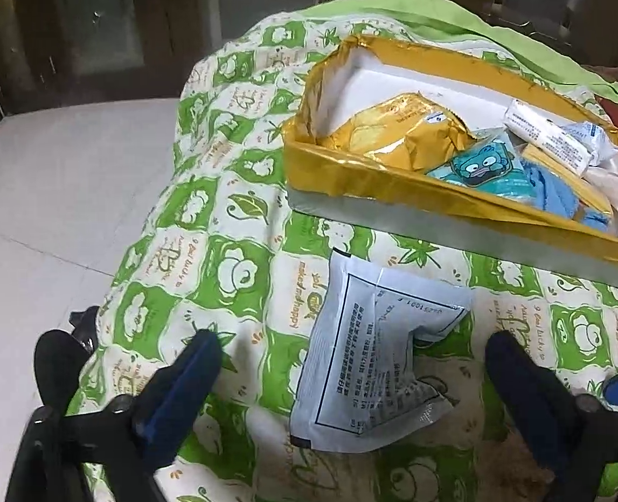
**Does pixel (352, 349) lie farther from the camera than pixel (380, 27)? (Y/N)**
N

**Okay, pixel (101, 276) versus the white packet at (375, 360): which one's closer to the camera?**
the white packet at (375, 360)

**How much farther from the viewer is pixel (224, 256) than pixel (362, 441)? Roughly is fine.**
about 2 in

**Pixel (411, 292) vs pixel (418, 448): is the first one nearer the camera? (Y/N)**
N

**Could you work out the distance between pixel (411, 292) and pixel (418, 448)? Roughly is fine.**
about 3 in

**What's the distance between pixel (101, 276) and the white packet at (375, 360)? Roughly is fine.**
about 31 in

